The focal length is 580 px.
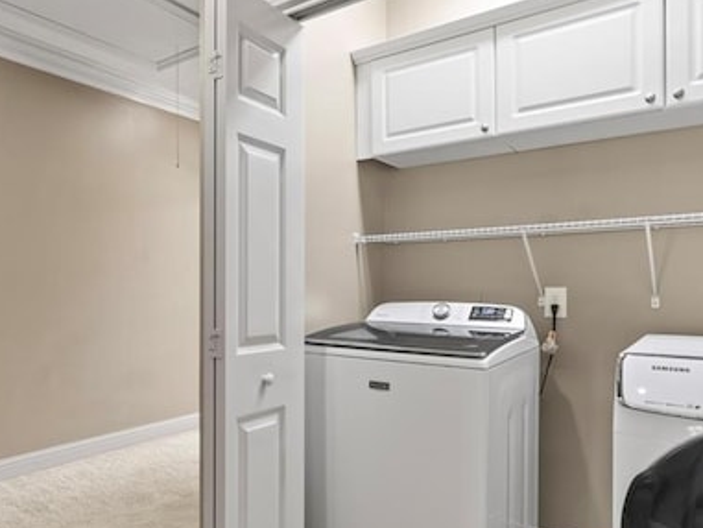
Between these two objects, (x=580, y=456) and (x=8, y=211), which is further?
(x=8, y=211)

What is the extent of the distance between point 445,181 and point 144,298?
235 cm

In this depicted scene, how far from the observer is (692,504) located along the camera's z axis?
1296 mm

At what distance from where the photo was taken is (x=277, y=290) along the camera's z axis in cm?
169

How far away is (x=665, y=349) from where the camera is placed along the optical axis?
1.55m

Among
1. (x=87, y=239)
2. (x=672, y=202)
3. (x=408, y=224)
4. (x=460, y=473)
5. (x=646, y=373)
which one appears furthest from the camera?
(x=87, y=239)

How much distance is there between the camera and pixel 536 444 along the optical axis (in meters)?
2.24

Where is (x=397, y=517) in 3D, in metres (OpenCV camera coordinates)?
(0.14, 0.79, 1.79)

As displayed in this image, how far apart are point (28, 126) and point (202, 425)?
258 centimetres

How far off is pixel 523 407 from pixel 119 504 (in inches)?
81.0

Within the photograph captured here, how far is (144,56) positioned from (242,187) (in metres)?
2.52

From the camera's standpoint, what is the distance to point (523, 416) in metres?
2.06

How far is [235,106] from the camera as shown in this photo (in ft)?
5.03

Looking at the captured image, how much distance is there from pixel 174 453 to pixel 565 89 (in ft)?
9.98

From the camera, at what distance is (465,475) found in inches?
66.6

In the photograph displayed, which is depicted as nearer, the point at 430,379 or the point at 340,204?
the point at 430,379

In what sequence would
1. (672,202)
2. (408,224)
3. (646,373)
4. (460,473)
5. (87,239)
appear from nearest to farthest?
(646,373)
(460,473)
(672,202)
(408,224)
(87,239)

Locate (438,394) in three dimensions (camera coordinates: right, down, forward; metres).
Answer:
(0.25, 0.39, 1.74)

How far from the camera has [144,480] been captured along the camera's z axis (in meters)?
3.13

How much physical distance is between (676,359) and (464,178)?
4.55 feet

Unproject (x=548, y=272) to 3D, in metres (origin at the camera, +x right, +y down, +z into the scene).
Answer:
(0.78, 0.04, 2.44)

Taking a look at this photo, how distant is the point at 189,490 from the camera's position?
3038 millimetres

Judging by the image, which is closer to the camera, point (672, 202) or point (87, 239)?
point (672, 202)
